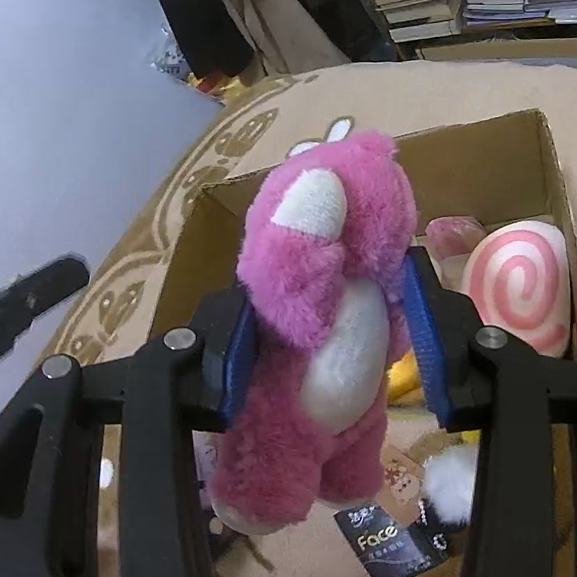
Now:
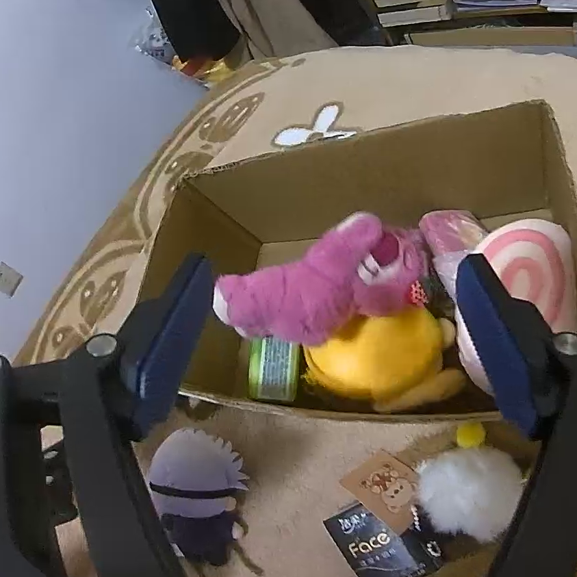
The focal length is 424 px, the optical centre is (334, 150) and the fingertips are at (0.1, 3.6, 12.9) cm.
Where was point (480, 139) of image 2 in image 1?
[480, 148]
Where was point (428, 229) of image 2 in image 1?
[434, 234]
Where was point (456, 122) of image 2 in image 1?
[457, 132]
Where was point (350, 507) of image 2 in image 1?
[359, 501]
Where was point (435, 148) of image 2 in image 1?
[438, 158]
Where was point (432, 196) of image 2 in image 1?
[439, 203]
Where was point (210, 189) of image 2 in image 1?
[227, 198]
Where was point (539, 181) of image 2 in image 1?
[540, 187]
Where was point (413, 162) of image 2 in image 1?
[419, 171]
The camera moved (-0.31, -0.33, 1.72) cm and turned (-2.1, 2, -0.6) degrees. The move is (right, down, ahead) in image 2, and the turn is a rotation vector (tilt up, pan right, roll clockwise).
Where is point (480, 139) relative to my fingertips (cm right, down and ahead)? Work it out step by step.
Same point in image 1: (480, 148)
Lens distortion: small
With the camera's turn undone = (480, 148) rotated by (2.1, -2, 0.6) degrees = (464, 134)
Parallax in x = 464 - 480 = -16 px
Pixels from centre = 464 - 334 = 130 px
Depth = (focal length * move right - pixels from centre * move ahead) / parallax = (424 * (-0.31) - 130 * 1.72) / (-16) = (-131.44 - 223.6) / (-16) = -355.04 / (-16) = 22.2 cm
Right of the camera ≈ 8.0 cm
Down from the camera ≈ -0.6 cm
From the fingertips = (right, down, depth) - fingertips = (8.0, -0.6, 22.2) - (0.1, 3.6, 12.9) = (7.9, -4.2, 9.3) cm
Is that point where the fingertips would close? no
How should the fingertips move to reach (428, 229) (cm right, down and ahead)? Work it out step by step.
Same point in image 1: (434, 234)
Lens distortion: small
With the camera's turn undone = (434, 234) rotated by (2.1, -2, 0.6) degrees = (417, 218)
Parallax in x = 417 - 428 = -11 px
Pixels from centre = 417 - 334 = 83 px
Depth = (focal length * move right - pixels from centre * move ahead) / parallax = (424 * (-0.31) - 83 * 1.72) / (-11) = (-131.44 - 142.76) / (-11) = -274.2 / (-11) = 24.9 cm
Right of the camera ≈ 5.7 cm
Down from the camera ≈ 4.8 cm
From the fingertips = (right, down, depth) - fingertips = (5.7, 4.8, 24.9) - (0.1, 3.6, 12.9) = (5.6, 1.2, 12.0) cm
Is that point where the fingertips would close? no
